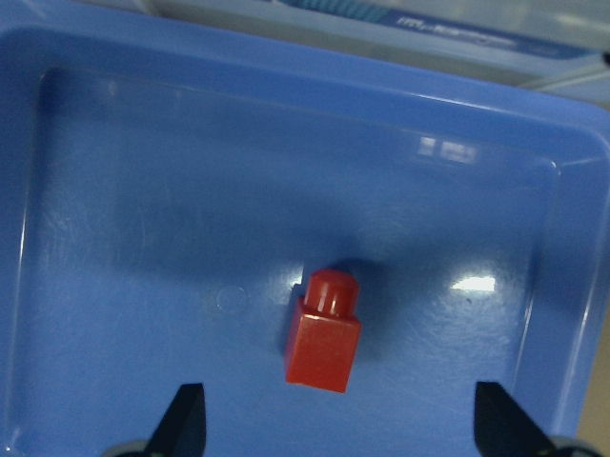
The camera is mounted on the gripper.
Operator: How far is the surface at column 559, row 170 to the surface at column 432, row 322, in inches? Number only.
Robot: 4.3
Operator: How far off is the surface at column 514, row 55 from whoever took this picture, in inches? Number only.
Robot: 7.6
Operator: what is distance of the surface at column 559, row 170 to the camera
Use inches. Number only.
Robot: 9.6
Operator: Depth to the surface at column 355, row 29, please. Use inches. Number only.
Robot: 7.7
